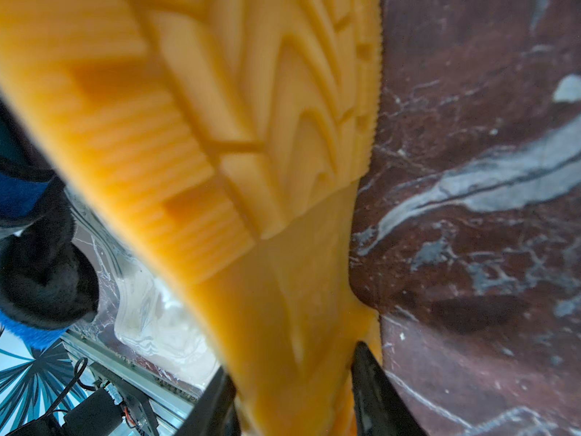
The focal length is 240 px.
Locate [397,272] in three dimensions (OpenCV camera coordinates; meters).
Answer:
(0.044, 0.021, 0.100)

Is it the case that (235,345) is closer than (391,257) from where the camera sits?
Yes

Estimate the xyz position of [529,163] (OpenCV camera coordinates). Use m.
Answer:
(0.069, -0.015, 0.068)

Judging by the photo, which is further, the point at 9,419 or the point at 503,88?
the point at 9,419

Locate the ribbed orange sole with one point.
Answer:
[218, 151]

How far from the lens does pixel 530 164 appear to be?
0.068 meters

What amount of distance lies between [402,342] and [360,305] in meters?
0.024

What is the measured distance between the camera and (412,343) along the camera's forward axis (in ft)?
0.350

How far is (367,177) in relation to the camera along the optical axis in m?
0.094

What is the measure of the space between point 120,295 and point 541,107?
34.4 cm

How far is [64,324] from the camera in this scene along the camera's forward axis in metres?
0.169

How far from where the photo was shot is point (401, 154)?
8.5 cm

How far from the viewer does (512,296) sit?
8.1 centimetres

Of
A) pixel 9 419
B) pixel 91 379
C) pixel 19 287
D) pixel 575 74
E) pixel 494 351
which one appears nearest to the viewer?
pixel 575 74

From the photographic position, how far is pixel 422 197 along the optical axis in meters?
0.086

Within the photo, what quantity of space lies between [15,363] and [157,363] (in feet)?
1.677

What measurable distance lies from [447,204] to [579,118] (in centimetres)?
3.6

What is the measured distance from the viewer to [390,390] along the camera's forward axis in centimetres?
6.9
